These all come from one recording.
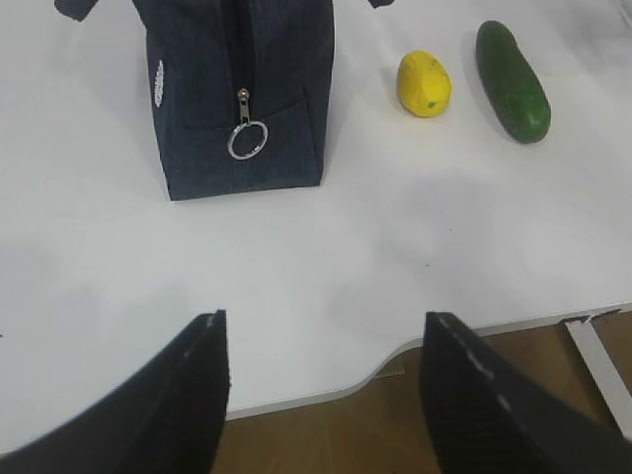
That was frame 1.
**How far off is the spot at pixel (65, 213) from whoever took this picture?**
0.41m

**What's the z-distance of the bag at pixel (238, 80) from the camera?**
0.34m

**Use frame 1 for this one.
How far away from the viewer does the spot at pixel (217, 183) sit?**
0.42m

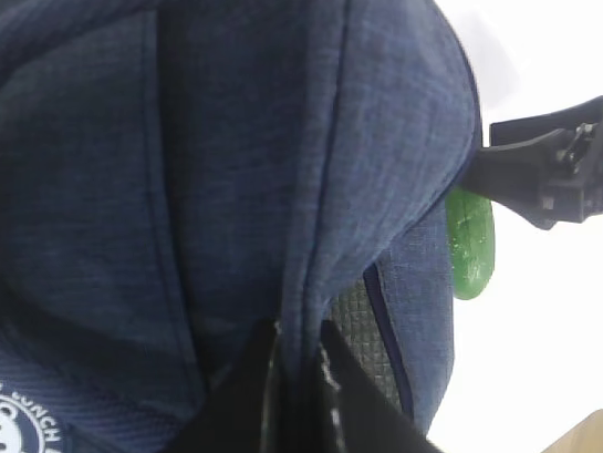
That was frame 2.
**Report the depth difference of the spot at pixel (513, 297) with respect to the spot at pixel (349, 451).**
0.41m

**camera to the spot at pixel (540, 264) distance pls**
0.50m

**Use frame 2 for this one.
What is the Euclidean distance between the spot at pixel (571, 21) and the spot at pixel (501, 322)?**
0.30m

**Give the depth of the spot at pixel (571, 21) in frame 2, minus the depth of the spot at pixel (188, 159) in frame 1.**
0.14m

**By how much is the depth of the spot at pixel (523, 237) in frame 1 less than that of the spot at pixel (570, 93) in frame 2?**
0.10m

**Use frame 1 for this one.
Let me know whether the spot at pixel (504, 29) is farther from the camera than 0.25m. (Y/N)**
Y

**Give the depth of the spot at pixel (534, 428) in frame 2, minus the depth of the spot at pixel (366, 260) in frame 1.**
0.09m

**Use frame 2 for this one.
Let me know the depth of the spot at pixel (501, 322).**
0.48m

